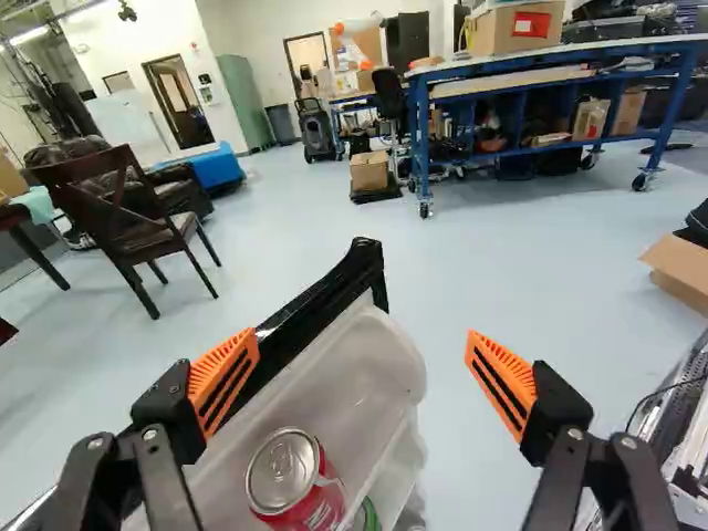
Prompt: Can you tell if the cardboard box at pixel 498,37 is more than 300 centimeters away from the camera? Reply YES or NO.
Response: NO

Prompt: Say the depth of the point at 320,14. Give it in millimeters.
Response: about 5472 millimeters

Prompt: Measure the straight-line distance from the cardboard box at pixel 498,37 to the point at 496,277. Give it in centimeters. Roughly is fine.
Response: about 139 centimeters

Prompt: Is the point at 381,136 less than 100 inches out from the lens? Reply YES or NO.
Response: NO

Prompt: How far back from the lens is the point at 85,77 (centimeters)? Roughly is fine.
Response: about 528 centimeters

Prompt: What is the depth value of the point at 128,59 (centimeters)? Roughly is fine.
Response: about 515 centimeters

